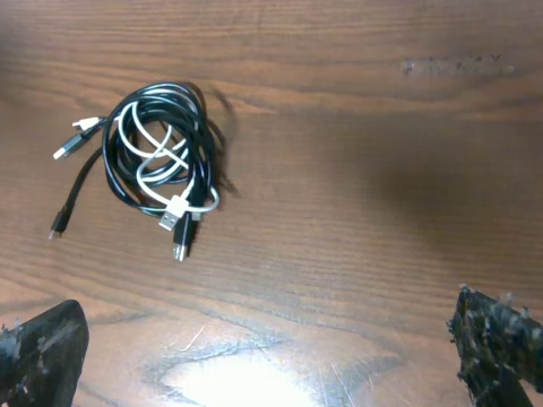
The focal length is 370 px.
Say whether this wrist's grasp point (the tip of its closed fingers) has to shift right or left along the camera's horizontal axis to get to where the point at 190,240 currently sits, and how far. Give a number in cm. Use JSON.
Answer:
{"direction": "left", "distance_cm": 6.3}

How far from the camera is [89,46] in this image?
366 millimetres

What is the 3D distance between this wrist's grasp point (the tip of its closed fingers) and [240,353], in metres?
0.195

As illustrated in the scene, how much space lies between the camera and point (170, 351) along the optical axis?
0.928 ft

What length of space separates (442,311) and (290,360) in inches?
4.39

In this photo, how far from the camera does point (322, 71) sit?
0.310 meters

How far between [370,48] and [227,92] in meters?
0.126

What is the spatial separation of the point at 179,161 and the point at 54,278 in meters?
0.155

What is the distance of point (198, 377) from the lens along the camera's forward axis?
275 millimetres

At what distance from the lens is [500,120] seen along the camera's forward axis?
0.897ft

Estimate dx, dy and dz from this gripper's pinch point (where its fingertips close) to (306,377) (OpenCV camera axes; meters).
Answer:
(0.028, 0.089, 0.166)

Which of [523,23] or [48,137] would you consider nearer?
[523,23]

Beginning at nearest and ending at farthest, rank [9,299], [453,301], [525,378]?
[525,378], [453,301], [9,299]

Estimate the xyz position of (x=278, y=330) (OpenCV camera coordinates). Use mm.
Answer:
(5, 94, 271)

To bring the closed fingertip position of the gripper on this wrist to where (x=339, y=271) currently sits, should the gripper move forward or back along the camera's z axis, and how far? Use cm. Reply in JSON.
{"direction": "forward", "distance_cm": 17.7}

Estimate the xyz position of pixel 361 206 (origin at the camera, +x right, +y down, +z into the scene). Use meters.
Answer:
(0.068, 0.002, 0.279)

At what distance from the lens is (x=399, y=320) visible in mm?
257

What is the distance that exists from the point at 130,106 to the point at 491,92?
0.952 feet

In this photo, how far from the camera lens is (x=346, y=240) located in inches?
10.87

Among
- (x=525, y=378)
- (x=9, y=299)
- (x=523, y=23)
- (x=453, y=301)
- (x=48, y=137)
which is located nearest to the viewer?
(x=525, y=378)

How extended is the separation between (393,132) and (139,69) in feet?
0.790

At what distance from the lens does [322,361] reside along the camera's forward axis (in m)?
0.261

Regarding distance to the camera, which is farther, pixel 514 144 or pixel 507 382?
pixel 514 144

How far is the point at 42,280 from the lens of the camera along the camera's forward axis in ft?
1.044

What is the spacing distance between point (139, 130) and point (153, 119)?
0.90 inches

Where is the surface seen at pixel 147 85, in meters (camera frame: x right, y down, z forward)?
(-0.117, -0.112, 0.341)

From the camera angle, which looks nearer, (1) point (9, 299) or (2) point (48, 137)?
(1) point (9, 299)
